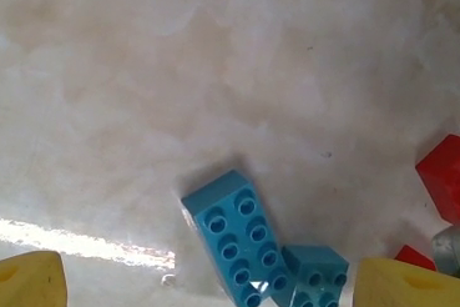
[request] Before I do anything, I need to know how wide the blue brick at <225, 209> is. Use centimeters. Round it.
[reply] around 3 centimeters
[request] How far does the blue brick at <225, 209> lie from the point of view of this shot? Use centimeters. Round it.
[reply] around 23 centimeters
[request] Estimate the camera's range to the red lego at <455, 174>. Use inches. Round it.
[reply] around 11 inches
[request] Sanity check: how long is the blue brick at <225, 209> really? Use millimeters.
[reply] around 65 millimeters
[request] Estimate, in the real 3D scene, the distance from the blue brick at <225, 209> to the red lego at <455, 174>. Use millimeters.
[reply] around 143 millimeters
